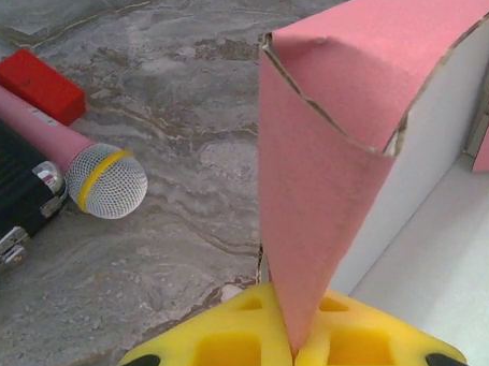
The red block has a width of 3.2 cm.
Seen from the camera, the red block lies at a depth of 31.7 cm.
